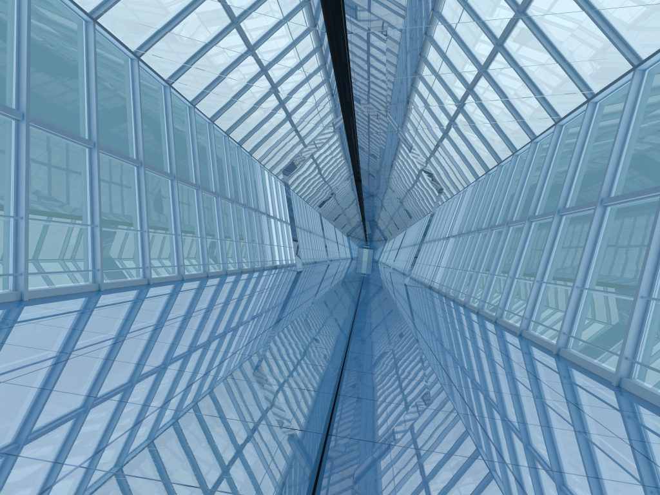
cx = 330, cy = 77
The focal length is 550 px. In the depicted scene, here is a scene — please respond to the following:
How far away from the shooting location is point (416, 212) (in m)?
37.7

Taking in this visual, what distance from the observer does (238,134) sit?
18301mm

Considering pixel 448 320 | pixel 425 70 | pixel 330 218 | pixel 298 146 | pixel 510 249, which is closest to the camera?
pixel 425 70

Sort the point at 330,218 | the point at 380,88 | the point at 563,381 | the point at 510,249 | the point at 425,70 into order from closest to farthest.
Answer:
the point at 563,381 → the point at 425,70 → the point at 380,88 → the point at 510,249 → the point at 330,218

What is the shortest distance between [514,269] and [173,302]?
7407mm

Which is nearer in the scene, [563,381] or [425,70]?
[563,381]

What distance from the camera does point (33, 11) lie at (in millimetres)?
43954

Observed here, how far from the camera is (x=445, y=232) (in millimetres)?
24094

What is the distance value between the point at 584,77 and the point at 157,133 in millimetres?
28606

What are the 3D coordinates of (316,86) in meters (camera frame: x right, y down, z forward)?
(-0.24, 0.15, 9.28)

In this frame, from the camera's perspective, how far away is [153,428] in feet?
9.53

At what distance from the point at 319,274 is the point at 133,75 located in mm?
15084

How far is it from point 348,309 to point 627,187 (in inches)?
978

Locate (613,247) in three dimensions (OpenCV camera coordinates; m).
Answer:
(13.87, 8.29, 26.66)

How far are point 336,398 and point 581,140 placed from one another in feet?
27.4

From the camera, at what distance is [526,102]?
10686mm

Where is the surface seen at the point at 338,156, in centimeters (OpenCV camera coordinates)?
(25, 228, 1580)

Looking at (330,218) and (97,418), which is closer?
(97,418)

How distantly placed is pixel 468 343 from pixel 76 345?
17.6 ft

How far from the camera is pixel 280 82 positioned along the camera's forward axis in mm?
9819

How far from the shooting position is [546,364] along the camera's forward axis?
6.74 meters

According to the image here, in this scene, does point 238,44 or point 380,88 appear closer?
point 238,44

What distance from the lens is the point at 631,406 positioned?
495 centimetres
